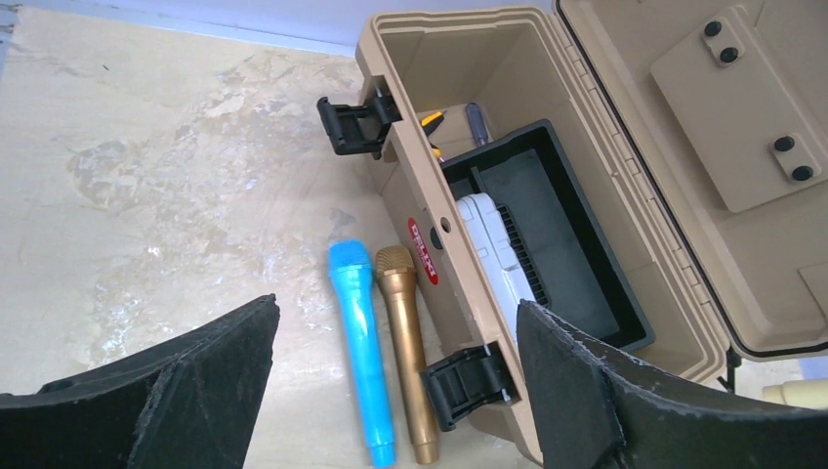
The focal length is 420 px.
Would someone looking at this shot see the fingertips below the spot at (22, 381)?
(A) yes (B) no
B
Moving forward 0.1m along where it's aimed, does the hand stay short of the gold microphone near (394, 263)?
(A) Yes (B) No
A
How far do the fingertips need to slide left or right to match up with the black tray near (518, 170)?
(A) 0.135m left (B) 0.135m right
B
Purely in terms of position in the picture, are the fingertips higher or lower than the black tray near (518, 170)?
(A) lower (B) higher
A
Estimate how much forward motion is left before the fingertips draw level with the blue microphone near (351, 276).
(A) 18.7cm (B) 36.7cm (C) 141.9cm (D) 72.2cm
A
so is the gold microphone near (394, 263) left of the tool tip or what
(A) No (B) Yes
B
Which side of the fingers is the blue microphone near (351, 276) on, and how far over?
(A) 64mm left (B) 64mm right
A
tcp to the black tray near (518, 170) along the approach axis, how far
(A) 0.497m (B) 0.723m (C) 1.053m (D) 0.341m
D
